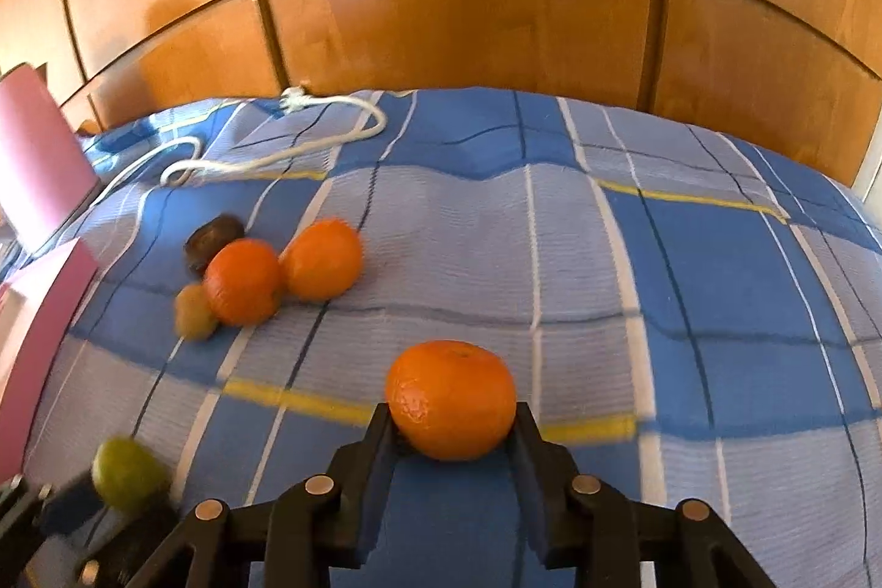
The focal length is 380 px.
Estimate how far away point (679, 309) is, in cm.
14.6
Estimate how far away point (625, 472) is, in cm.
10.4
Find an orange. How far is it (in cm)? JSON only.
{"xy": [450, 395], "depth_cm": 10.0}
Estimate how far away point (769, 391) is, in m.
0.115
